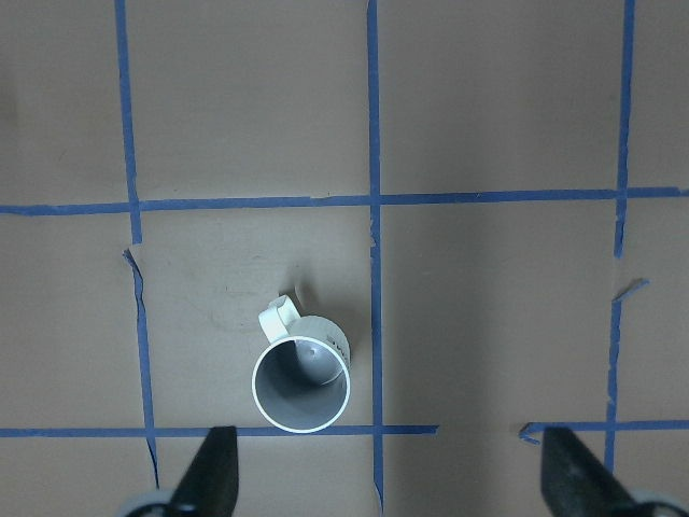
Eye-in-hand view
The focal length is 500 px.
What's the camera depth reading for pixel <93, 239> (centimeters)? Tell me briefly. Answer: The distance between the lens and pixel <93, 239> is 49.5 cm.
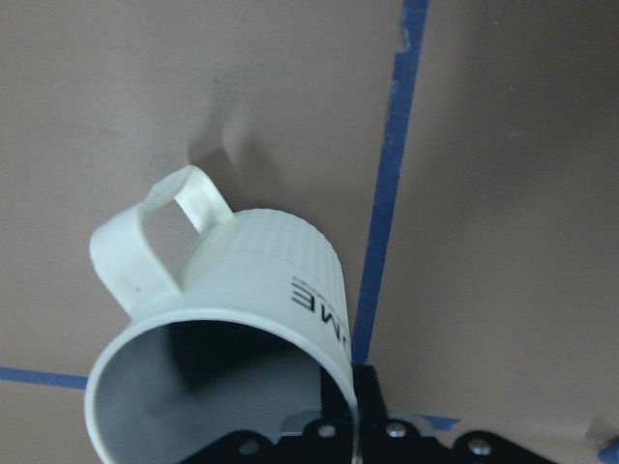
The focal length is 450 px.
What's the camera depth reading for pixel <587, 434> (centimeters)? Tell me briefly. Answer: The distance between the lens and pixel <587, 434> is 26.1 cm.
